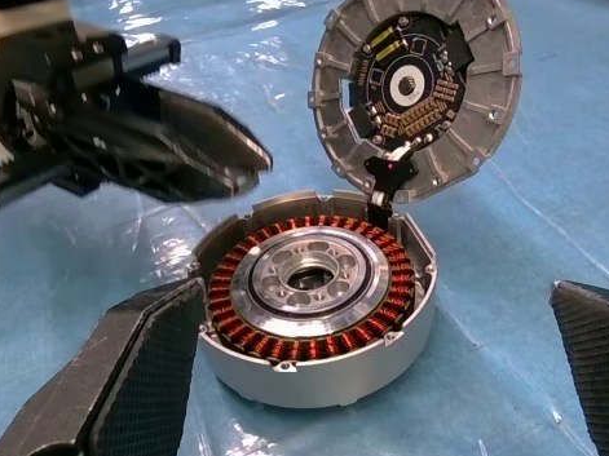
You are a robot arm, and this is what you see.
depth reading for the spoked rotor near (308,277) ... 20.0 cm
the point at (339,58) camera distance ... 22.1 cm
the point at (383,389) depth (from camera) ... 18.2 cm
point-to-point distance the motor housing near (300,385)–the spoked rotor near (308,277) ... 5.1 cm
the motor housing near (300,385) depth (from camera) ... 15.9 cm
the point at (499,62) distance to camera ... 17.4 cm
